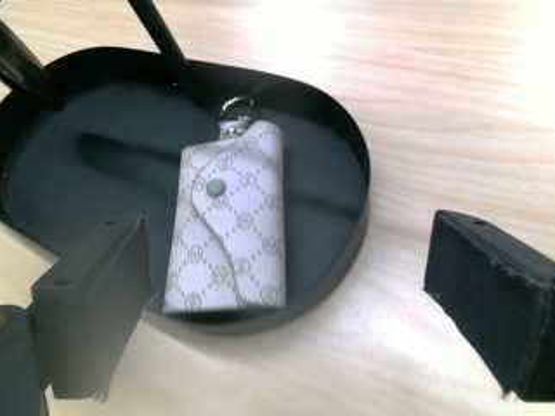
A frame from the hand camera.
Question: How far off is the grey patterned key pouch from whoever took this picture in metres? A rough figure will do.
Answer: 0.18

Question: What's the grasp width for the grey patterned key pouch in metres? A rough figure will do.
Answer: 0.06

